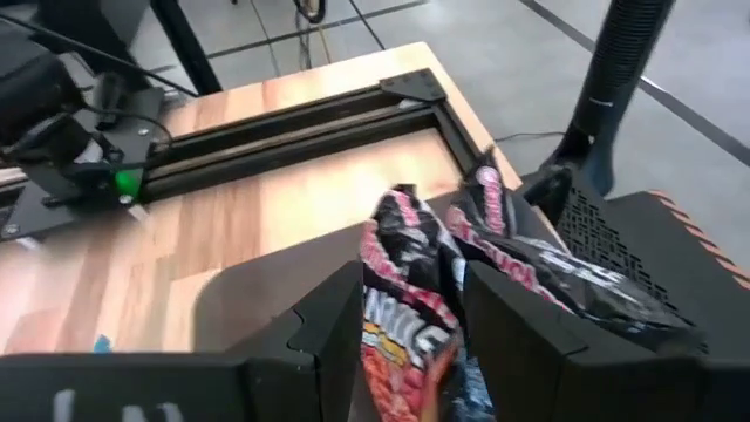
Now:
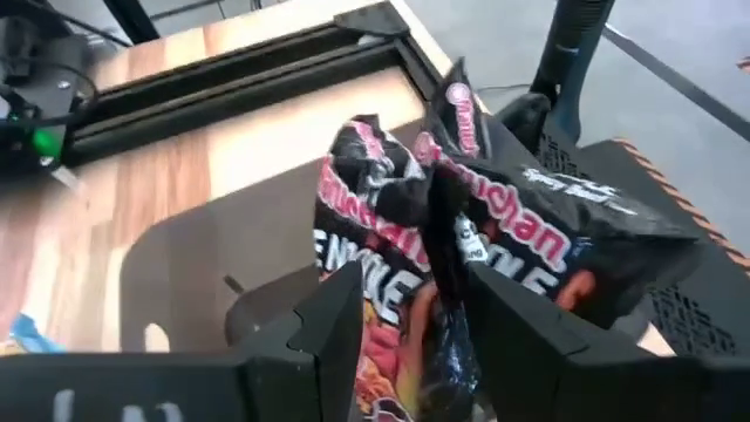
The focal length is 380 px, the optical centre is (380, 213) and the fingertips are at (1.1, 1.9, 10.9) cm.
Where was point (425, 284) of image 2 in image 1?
[451, 338]
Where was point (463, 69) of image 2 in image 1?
[492, 154]
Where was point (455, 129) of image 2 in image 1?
[483, 207]
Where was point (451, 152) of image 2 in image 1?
[479, 229]
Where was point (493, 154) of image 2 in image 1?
[517, 230]
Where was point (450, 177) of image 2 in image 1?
[477, 250]
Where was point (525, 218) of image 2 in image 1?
[540, 293]
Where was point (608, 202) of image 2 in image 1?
[612, 287]
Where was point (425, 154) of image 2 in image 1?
[456, 226]
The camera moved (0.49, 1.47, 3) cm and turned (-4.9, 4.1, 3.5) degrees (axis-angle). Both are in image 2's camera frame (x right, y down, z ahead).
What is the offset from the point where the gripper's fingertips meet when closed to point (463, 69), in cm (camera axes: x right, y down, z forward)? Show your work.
Same point in image 1: (492, 154)
Lens distortion: small
Corrected for the turn = (492, 154) rotated by (4.9, -4.1, -3.5) degrees = (460, 116)
Disparity in y = 116 - 69 = 47 px
Pixels from centre = 116 - 213 = -97 px
Depth = (focal length * move down - pixels from centre * move ahead) / disparity = (380 * 1.47 - (-97) * 3) / 47 = (558.6 - (-291)) / 47 = 849.6 / 47 = 18.1 cm
Right of the camera = (x - centre x) * depth / focal length = (463 - 380) * 18.1 / 380 = 4.0 cm
Down from the camera = (y - centre y) * depth / focal length = (69 - 213) * 18.1 / 380 = -6.9 cm
From the fingertips = (right, down, depth) - fingertips = (4.0, -6.9, 18.1) - (1.1, 1.9, 10.9) = (2.9, -8.8, 7.2) cm
Would closing now pinch that exact spot? no
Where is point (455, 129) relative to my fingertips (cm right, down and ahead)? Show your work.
Same point in image 1: (483, 207)
Lens distortion: small
Corrected for the turn = (483, 207) rotated by (4.9, -4.1, -3.5) degrees = (453, 169)
Disparity in y = 169 - 129 = 40 px
Pixels from centre = 169 - 213 = -44 px
Depth = (focal length * move down - pixels from centre * move ahead) / disparity = (380 * 1.47 - (-44) * 3) / 40 = (558.6 - (-132)) / 40 = 690.6 / 40 = 17.3 cm
Right of the camera = (x - centre x) * depth / focal length = (455 - 380) * 17.3 / 380 = 3.4 cm
Down from the camera = (y - centre y) * depth / focal length = (129 - 213) * 17.3 / 380 = -3.8 cm
From the fingertips = (right, down, depth) - fingertips = (3.4, -3.8, 17.3) - (1.1, 1.9, 10.9) = (2.3, -5.7, 6.4) cm
Would closing now pinch that exact spot? no
